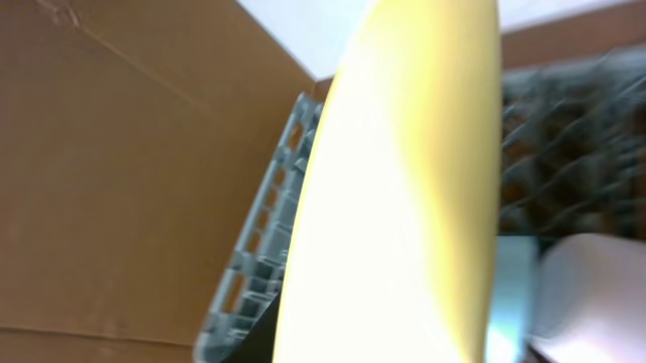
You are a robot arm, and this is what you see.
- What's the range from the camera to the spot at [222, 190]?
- approx. 23.6 inches
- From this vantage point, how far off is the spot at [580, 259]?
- approx. 9.1 inches
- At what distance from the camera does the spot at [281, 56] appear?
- approx. 27.2 inches
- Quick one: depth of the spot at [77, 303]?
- approx. 17.5 inches
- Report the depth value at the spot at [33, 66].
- approx. 15.9 inches
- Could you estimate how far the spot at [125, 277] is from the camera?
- approx. 19.2 inches
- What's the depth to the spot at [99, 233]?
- approx. 18.2 inches
